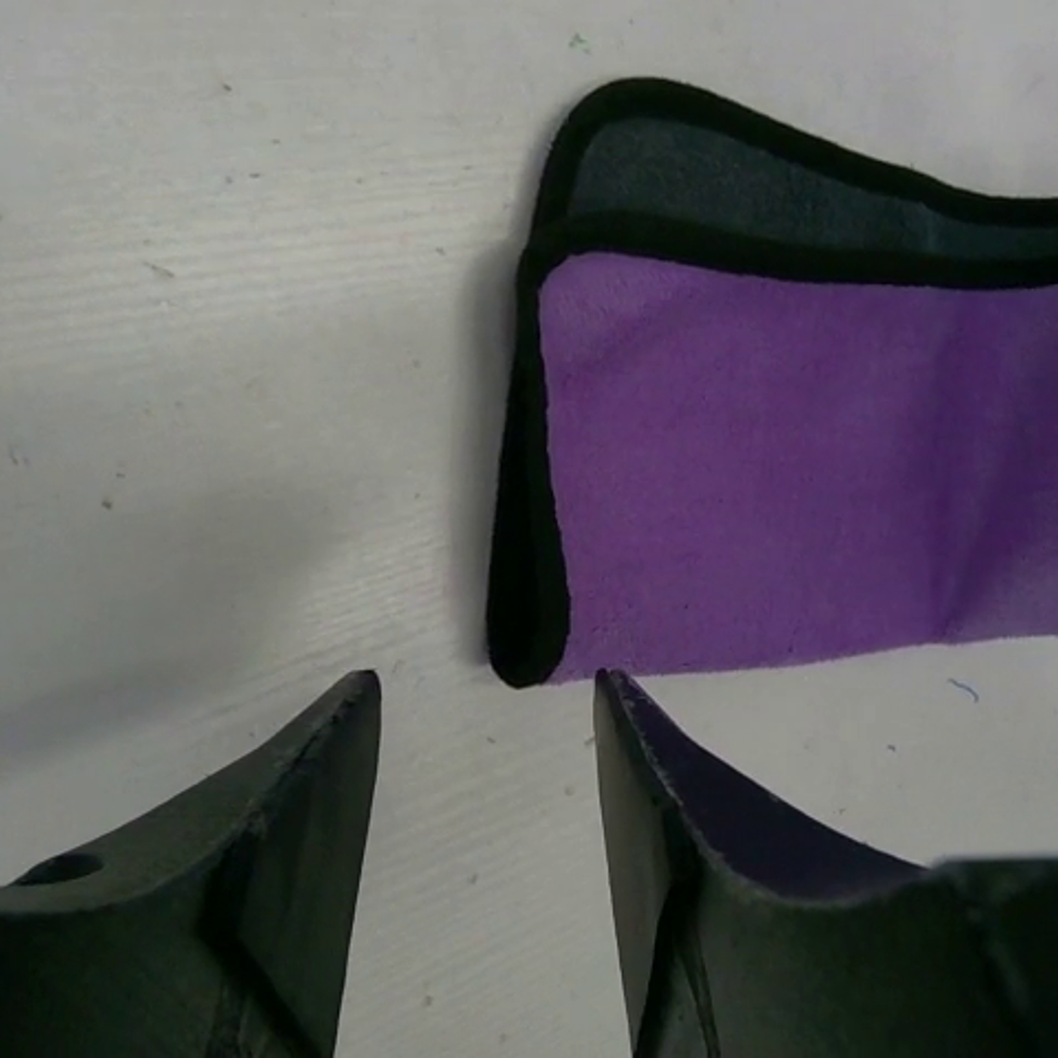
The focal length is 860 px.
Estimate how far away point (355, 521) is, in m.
0.20
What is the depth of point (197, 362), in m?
0.18
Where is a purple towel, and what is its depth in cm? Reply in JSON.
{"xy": [783, 452], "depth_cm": 26.2}
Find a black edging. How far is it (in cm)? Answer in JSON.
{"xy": [530, 600], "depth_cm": 22.1}
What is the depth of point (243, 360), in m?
0.19
